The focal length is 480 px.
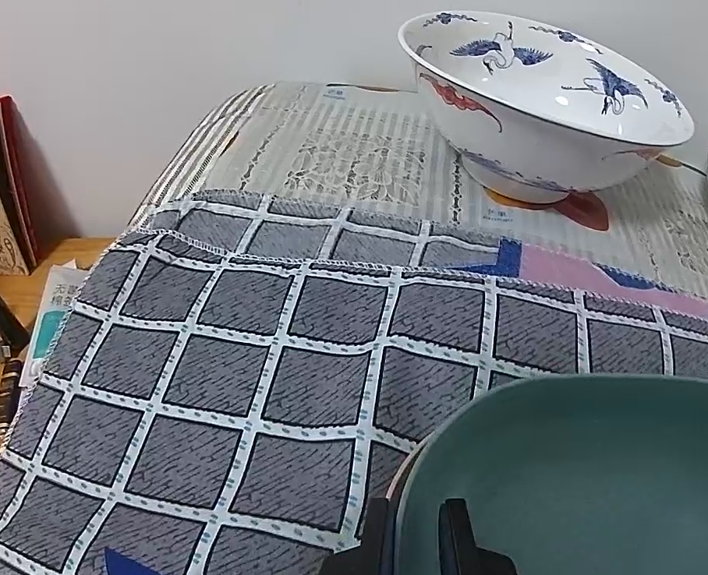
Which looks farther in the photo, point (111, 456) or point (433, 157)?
point (433, 157)

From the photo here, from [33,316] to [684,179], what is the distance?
0.643 meters

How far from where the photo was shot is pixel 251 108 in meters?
0.343

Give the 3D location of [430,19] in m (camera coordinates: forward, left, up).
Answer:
(0.279, -0.043, 0.180)

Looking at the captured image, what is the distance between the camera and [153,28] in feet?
1.165

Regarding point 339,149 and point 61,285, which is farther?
point 61,285

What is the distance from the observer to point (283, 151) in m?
0.297

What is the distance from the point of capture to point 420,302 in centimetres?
20.2

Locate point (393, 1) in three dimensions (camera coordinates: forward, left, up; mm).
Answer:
(324, -22, 226)

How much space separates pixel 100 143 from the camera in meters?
0.443

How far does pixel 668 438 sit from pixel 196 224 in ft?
0.763

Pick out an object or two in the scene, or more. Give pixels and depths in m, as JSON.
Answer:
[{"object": "blue-and-white crane bowl", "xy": [540, 100], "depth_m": 0.320}, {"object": "teal square plate", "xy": [610, 513], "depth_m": 0.113}]

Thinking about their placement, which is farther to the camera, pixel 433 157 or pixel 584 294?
pixel 433 157

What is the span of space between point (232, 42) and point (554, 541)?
16.21 inches

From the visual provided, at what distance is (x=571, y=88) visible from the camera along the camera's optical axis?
310 millimetres

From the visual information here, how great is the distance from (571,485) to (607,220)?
0.214m

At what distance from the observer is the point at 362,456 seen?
0.152 m

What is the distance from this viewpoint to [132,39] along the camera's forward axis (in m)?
0.362
